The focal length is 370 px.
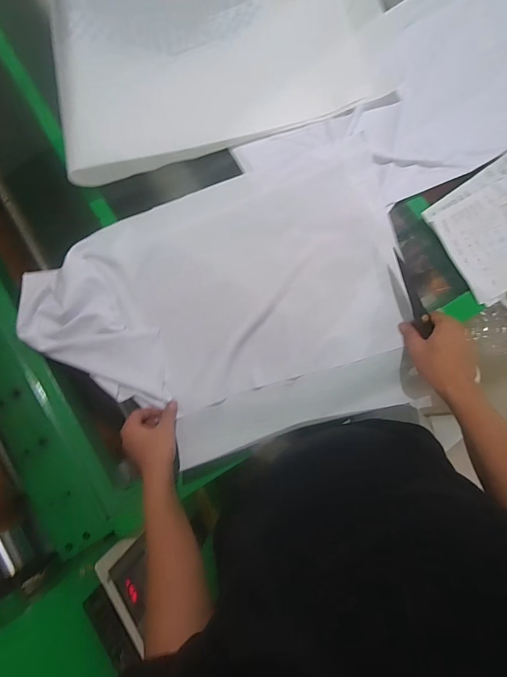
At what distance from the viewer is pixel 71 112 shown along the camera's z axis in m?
0.638

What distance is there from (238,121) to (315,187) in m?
0.225

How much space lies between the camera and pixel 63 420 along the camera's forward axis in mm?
653

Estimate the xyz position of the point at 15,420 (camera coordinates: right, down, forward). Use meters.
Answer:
(-0.422, 0.145, 0.655)

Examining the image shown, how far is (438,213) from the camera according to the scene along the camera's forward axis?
1.992 ft

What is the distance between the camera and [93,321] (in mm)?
640

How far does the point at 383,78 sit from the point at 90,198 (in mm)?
558

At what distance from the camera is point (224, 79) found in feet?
2.274

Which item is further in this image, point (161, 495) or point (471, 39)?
point (471, 39)

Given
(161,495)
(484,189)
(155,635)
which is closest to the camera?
(155,635)

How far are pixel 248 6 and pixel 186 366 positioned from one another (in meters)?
0.669

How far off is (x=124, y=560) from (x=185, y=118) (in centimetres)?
78.2

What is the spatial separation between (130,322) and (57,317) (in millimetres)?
129

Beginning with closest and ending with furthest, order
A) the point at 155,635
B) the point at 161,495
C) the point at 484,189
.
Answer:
the point at 155,635
the point at 161,495
the point at 484,189

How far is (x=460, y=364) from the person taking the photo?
51.3 cm

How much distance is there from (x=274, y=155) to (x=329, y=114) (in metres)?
0.127

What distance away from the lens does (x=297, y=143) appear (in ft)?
2.105

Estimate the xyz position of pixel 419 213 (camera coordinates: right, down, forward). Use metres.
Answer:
(0.284, -0.213, 0.631)

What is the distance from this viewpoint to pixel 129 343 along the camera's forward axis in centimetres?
63.8

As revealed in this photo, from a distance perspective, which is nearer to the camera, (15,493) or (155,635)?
(155,635)

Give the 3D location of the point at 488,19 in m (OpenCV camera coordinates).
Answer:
(0.396, -0.538, 0.624)

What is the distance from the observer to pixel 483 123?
60.9 cm
